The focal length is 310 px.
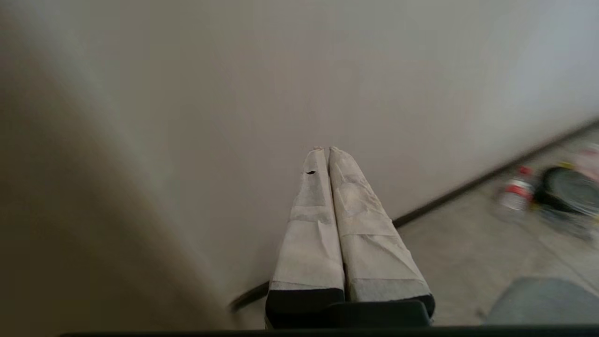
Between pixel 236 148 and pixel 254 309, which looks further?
pixel 254 309

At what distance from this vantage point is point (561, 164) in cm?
97.2

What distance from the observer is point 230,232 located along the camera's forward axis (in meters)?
0.63

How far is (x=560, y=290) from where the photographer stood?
2.410ft

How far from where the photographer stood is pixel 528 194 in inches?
35.71

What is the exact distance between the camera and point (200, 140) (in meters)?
0.45

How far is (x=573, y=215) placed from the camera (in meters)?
0.84

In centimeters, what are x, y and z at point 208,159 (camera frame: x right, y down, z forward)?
(-14.4, -2.2, 48.4)

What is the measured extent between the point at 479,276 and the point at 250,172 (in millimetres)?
642

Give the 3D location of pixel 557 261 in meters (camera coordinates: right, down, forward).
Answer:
(0.669, 0.231, 0.784)

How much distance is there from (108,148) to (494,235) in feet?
3.05

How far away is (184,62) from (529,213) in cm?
99.8

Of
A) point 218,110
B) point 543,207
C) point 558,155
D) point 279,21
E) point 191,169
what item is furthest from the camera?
point 558,155

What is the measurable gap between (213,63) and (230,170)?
0.618ft

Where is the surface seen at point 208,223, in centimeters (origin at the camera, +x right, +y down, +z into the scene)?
(-17.6, 9.7, 58.5)

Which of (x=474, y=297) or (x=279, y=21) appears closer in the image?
(x=279, y=21)

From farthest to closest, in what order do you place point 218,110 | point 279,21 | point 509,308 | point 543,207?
1. point 543,207
2. point 509,308
3. point 218,110
4. point 279,21

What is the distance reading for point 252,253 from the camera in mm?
700

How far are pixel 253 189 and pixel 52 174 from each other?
11.57 inches

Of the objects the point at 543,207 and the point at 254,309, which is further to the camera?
the point at 543,207

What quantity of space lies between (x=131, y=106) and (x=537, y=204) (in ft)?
3.51

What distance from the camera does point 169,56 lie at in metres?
0.36

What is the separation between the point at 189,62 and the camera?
0.37 m
